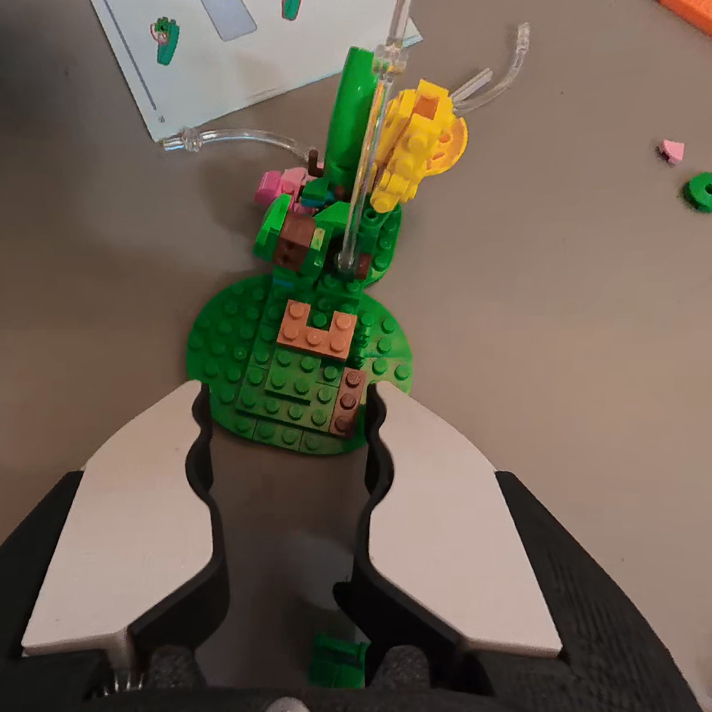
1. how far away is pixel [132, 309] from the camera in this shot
16.2 cm
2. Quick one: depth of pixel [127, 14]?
21.5 cm
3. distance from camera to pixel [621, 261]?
19.1 cm
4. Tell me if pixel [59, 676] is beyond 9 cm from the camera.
nope
